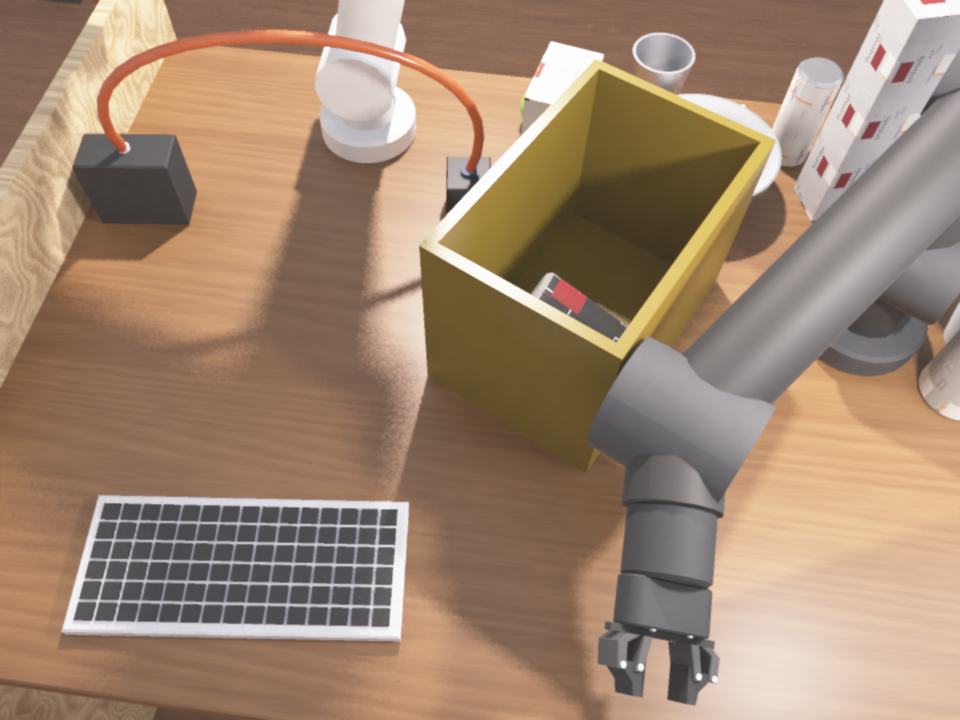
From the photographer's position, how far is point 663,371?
65.6 cm

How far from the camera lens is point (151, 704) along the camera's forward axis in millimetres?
740

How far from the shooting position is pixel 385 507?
81.1cm

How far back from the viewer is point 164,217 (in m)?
0.998

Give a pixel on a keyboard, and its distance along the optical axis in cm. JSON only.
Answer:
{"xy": [242, 569], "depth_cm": 77.3}

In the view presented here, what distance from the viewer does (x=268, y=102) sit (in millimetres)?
1126

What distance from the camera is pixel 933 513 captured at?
83.5cm

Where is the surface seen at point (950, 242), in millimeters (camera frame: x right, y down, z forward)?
(439, -110, 780)

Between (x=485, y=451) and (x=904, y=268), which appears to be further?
(x=485, y=451)

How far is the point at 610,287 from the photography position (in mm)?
970

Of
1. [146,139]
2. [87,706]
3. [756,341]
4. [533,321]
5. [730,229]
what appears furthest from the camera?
[87,706]

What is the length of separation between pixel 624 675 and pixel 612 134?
1.817 feet

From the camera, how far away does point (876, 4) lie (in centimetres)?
248.2

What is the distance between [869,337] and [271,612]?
26.50 inches

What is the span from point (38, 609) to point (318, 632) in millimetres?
262

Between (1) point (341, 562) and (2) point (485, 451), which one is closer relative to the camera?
(1) point (341, 562)

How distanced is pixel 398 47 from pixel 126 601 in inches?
26.76

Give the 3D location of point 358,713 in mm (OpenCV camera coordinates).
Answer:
(-105, 307, 726)
